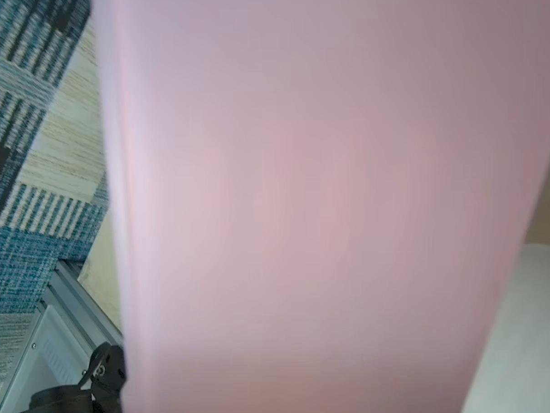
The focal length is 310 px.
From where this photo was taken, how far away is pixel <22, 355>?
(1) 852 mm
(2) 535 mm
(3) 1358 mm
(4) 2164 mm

(2)

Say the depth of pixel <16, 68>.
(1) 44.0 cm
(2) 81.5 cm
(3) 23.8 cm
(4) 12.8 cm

(1)

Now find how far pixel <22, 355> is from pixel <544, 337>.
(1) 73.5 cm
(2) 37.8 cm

(1)

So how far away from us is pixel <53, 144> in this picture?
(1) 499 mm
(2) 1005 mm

(1)

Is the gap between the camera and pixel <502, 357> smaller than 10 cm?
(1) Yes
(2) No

(2)

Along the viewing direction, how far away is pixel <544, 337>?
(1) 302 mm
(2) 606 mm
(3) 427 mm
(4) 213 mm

(4)

